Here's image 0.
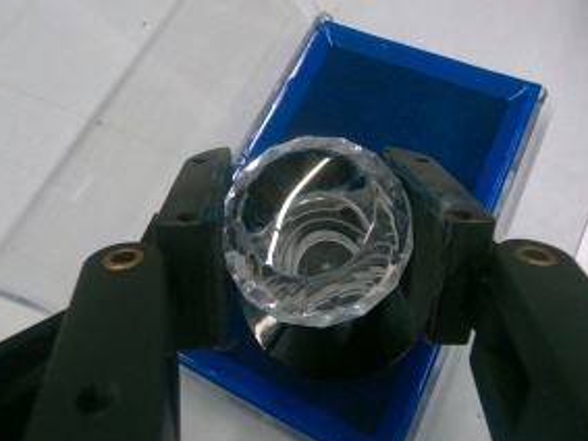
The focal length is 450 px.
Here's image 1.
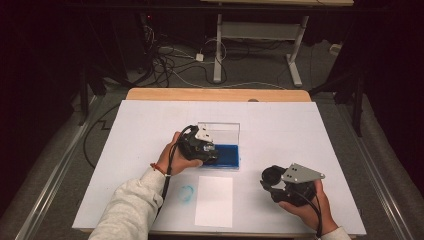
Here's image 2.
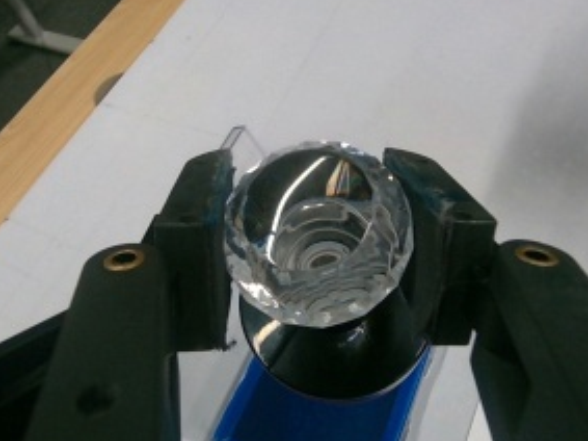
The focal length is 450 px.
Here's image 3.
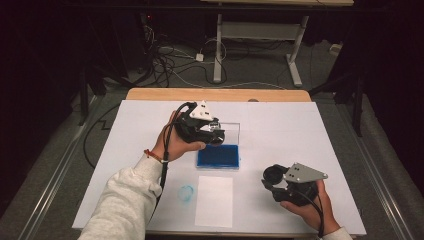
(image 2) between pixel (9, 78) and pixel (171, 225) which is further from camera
Pixel (9, 78).
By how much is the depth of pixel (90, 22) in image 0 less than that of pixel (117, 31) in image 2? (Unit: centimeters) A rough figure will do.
24 cm.
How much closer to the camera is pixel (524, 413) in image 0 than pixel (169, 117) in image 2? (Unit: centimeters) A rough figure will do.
29 cm.
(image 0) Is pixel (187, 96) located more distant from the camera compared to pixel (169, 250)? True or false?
True.
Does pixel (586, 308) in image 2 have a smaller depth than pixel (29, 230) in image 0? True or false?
True.
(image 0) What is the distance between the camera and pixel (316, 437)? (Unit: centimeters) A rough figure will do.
12 cm.
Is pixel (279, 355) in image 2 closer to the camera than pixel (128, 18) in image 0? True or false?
True.
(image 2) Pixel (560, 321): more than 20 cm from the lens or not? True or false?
False.
